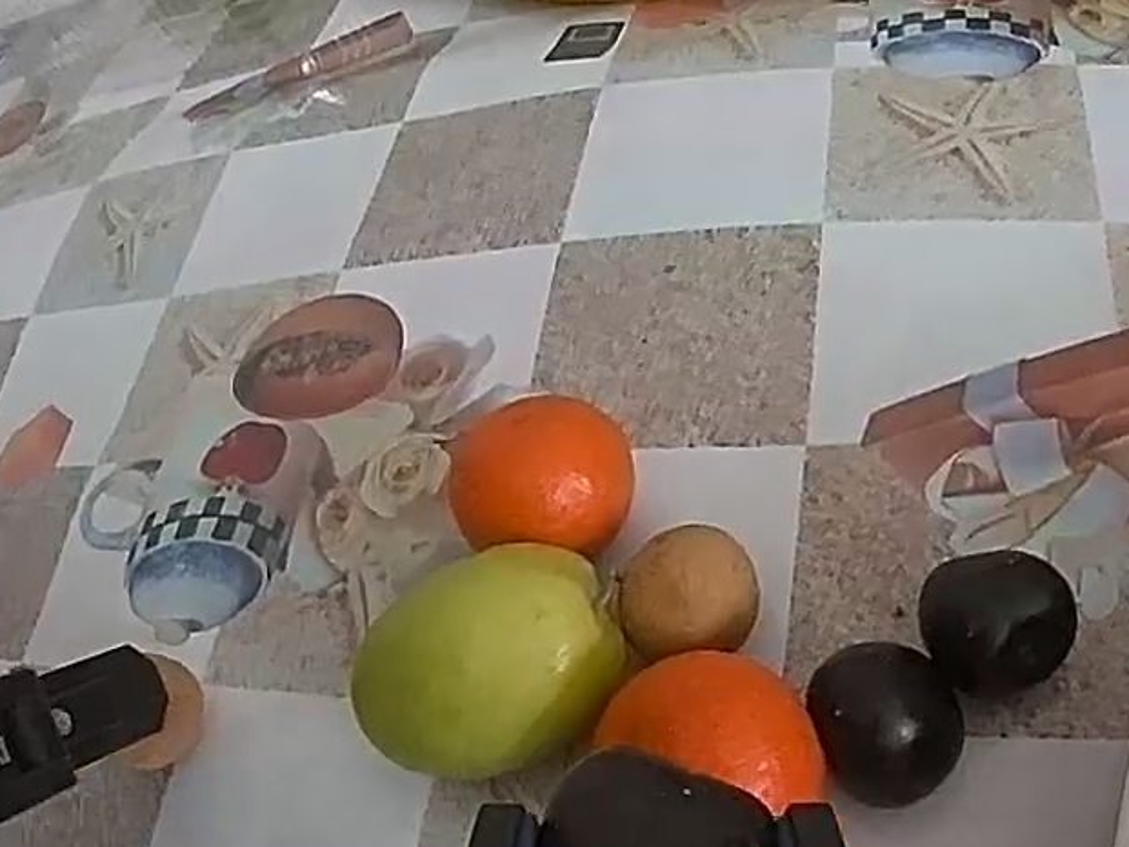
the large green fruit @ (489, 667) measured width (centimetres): 4.9
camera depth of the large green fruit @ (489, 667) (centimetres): 18.2
